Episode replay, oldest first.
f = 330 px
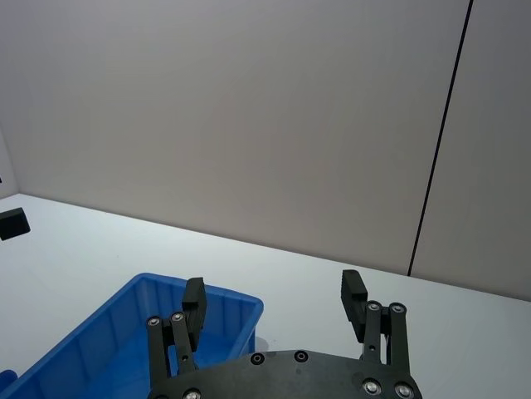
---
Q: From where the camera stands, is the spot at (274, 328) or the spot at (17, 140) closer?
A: That would be the spot at (274, 328).
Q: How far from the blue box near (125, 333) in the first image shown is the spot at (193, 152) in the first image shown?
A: The distance is about 34.5 cm.
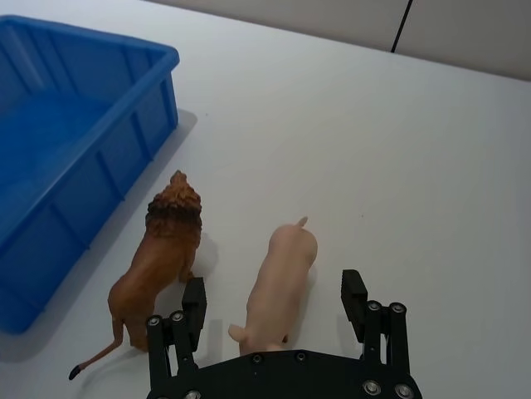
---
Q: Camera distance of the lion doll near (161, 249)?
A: Close to 17.7 cm.
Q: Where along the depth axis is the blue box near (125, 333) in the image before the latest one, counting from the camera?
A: About 41.0 cm.
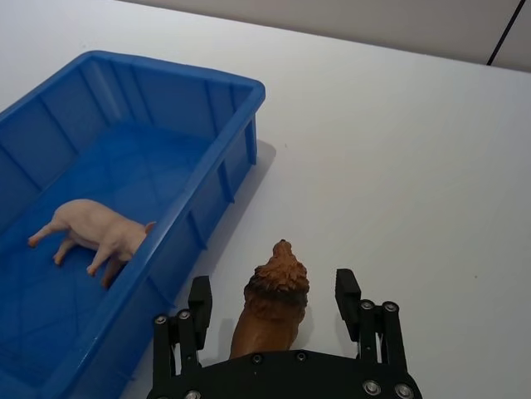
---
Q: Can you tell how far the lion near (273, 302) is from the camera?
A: It's about 15.5 cm away.
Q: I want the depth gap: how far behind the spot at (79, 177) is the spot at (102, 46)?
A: My estimate is 15.7 cm.
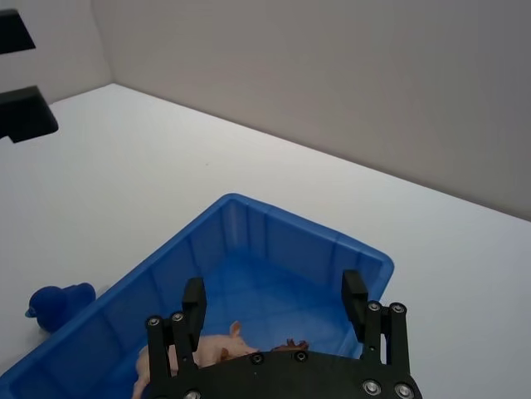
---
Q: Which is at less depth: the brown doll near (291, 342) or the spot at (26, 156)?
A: The brown doll near (291, 342) sits closer.
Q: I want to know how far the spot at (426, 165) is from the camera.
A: 45.4 cm or so.
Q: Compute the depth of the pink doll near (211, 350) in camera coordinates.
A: Looks like 25.2 cm.
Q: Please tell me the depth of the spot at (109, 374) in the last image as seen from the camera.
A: It's roughly 26.8 cm from the lens.
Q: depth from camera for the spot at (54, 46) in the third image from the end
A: The camera is 29.9 cm from the spot at (54, 46) in the third image from the end.
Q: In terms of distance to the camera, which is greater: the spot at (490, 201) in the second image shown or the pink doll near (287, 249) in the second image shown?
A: Farther: the spot at (490, 201) in the second image shown
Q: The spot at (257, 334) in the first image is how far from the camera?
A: Estimated at 43.5 cm.
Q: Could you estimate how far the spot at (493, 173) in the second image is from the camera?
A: 30.1 cm, roughly.
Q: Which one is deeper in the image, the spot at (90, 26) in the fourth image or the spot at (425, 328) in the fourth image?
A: Looks like the spot at (90, 26) in the fourth image.
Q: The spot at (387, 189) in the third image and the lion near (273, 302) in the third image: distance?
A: About 16.7 cm.
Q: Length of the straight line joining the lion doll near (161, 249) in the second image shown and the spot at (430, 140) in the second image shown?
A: The distance is about 28.2 cm.
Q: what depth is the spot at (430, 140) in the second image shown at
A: That's 32.6 cm.
